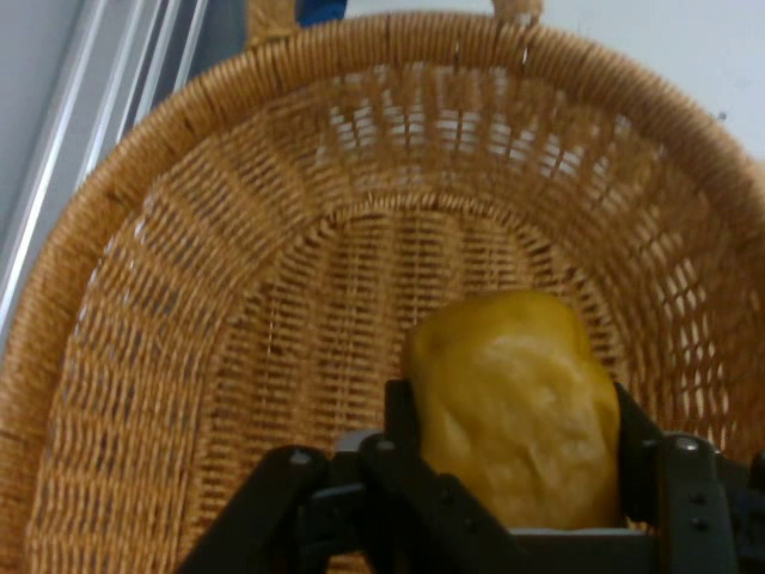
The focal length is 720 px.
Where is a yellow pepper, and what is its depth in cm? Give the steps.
Location: (520, 408)
Opposite edges: (419, 411), (620, 409)
Size in pixels = sqrt((620 - 419)^2 + (411 - 409)^2) = 201 px
Actual size: about 4.2 cm
Depth = focal length * actual size / size in pixels = 720 * 4.2 / 201 = 15.0 cm
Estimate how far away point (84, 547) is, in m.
0.269
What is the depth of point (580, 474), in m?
0.144
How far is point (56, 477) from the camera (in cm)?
26.7
